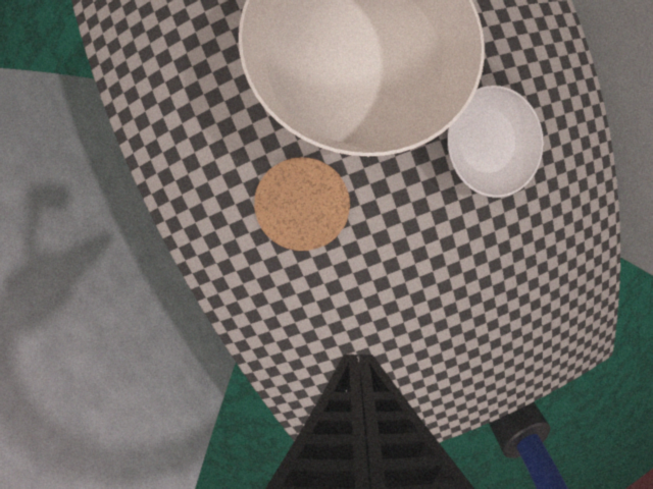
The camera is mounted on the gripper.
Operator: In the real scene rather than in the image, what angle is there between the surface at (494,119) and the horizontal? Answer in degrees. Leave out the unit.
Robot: 0
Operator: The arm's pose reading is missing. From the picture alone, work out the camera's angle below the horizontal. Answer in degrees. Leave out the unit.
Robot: 71
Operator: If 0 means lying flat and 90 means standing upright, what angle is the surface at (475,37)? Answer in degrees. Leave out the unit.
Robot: 86
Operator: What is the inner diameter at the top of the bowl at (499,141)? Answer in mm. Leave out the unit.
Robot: 97
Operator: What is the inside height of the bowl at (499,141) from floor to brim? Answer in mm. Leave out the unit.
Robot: 21
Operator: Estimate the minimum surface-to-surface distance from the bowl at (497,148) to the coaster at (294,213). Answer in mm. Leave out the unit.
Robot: 96
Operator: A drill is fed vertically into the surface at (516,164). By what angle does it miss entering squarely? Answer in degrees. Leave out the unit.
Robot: 42
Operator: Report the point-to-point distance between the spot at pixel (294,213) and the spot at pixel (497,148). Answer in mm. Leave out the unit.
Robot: 203
